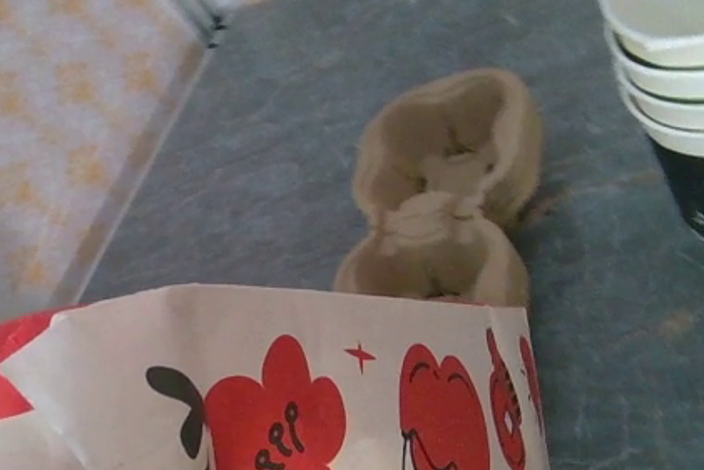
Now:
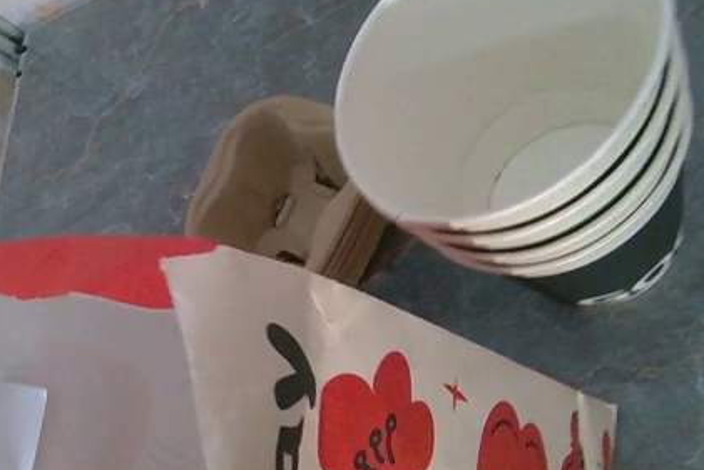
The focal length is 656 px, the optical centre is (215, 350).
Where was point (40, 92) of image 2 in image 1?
[233, 58]
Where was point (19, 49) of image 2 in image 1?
[216, 27]
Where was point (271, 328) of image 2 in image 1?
moved
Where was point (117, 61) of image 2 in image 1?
[316, 39]
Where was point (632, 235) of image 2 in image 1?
out of view
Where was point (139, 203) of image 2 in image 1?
[310, 148]
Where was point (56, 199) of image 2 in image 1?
[227, 141]
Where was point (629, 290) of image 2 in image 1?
out of view
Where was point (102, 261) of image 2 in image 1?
moved
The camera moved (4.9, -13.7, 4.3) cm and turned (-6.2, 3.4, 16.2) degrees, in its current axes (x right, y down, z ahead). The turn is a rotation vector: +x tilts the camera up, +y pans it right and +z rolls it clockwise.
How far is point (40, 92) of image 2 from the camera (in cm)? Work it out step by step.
In image 1: (233, 58)
Lens distortion: small
With the camera's turn undone = (233, 58) rotated by (6.2, -3.4, -16.2) degrees = (97, -19)
Parallax in y = -19 - 92 = -111 px
Pixels from centre = -19 - 350 = -369 px
Depth = (focal length · move down - pixels from centre · move ahead) / parallax = (656 · (-13.7) - (-369) · 4.3) / (-111) = (-8987.2 - (-1586.7)) / (-111) = -7400.5 / (-111) = 66.7 cm
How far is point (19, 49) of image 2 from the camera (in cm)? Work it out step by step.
In image 1: (216, 27)
Lens distortion: small
With the camera's turn undone = (216, 27) rotated by (6.2, -3.4, -16.2) degrees = (70, -49)
Parallax in y = -49 - 49 = -98 px
Pixels from centre = -49 - 350 = -399 px
Depth = (focal length · move down - pixels from centre · move ahead) / parallax = (656 · (-13.7) - (-399) · 4.3) / (-98) = (-8987.2 - (-1715.7)) / (-98) = -7271.5 / (-98) = 74.2 cm
